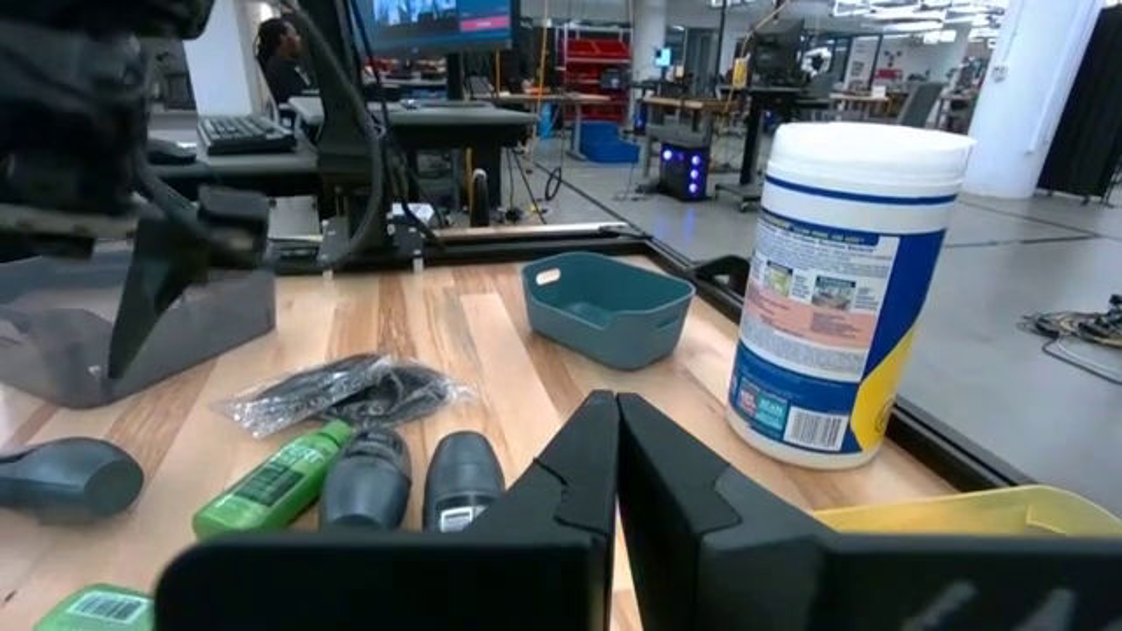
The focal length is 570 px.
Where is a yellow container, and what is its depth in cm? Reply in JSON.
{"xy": [1026, 510], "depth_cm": 26.3}
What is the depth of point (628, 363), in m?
0.487
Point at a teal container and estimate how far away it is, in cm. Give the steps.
Position in the image: (609, 297)
Endpoints: (525, 286), (681, 334)
Size in the image = sqrt((681 - 525)^2 + (334 - 286)^2) = 163 px
Actual size: about 15.9 cm
Distance = focal length * actual size / size in the image = 570 * 15.9 / 163 = 55.6 cm
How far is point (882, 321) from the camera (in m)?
0.328
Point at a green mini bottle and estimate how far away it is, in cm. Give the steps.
Position in the image: (270, 496)
Endpoints: (261, 465), (298, 514)
Size in the image = sqrt((298 - 261)^2 + (514 - 465)^2) = 61 px
Actual size: about 3.5 cm
Distance = focal length * actual size / size in the image = 570 * 3.5 / 61 = 32.7 cm
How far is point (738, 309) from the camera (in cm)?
60.0
